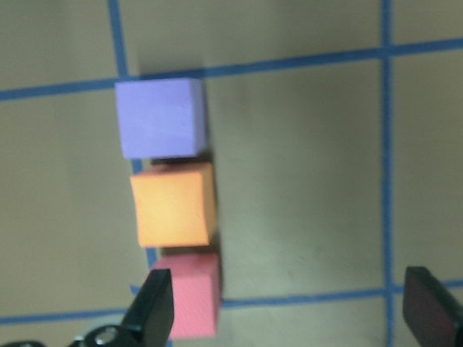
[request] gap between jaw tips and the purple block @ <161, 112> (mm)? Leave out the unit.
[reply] 195
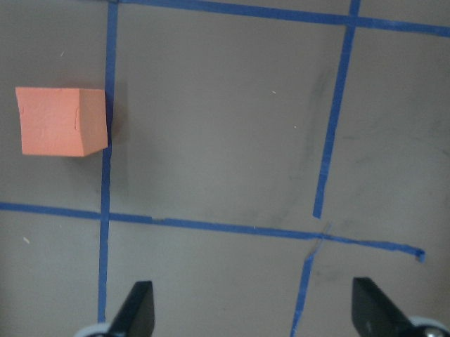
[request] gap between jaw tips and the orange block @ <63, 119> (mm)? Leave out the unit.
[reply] 231
